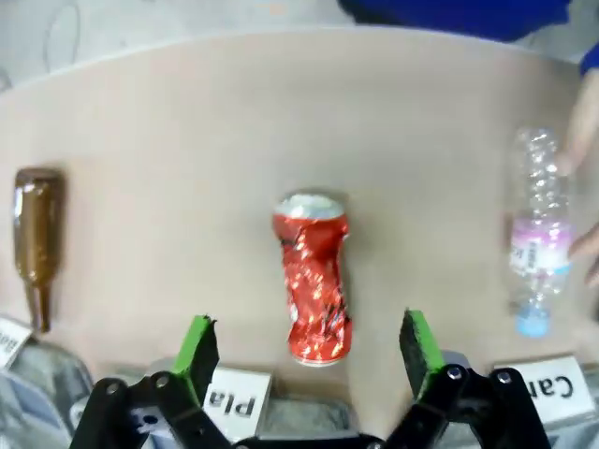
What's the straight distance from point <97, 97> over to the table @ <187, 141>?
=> About 112 millimeters.
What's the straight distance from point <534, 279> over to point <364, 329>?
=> About 150 millimeters.
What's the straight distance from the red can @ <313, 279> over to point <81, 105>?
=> About 276 millimeters.
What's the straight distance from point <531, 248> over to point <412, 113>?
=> About 135 millimeters.
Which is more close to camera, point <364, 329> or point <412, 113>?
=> Point <412, 113> is nearer.
